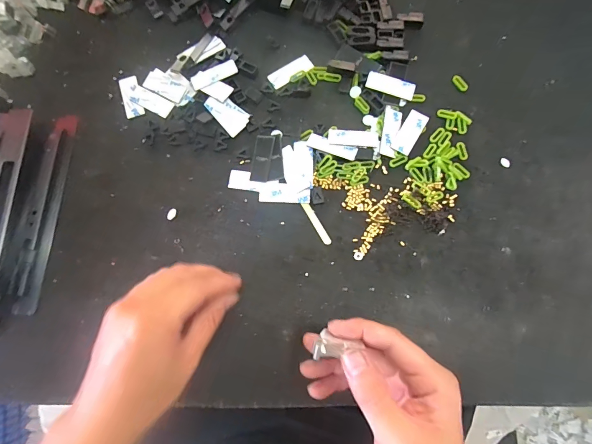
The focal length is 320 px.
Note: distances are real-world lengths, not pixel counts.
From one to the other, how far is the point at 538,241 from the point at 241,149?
30.6 centimetres

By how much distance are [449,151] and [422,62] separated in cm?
10.7

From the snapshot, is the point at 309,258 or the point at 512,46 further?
the point at 512,46

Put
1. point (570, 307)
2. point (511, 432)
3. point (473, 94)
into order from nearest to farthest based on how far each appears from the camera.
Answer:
1. point (570, 307)
2. point (473, 94)
3. point (511, 432)

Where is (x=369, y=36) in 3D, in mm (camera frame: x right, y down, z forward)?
(81, -204, 355)

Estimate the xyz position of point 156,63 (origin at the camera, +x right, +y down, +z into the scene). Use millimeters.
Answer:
(-160, -182, 369)

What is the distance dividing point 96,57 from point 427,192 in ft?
1.32

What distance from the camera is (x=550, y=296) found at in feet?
0.98

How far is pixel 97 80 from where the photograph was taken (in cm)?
36.9

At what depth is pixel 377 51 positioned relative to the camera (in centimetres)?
35.4

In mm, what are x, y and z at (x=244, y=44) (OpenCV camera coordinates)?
(-58, -202, 368)

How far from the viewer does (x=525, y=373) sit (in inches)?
11.35

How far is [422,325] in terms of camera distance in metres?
0.29

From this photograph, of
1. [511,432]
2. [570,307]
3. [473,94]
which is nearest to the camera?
[570,307]

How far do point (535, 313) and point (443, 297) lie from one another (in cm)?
8.2

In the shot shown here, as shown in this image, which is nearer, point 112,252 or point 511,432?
point 112,252

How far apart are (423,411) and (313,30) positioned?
380mm

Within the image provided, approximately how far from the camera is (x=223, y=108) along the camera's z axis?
0.34m

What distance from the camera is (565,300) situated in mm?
298

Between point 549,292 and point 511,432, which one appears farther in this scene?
point 511,432

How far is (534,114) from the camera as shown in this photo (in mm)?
337

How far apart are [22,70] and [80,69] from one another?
64 mm

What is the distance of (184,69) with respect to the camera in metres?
0.35
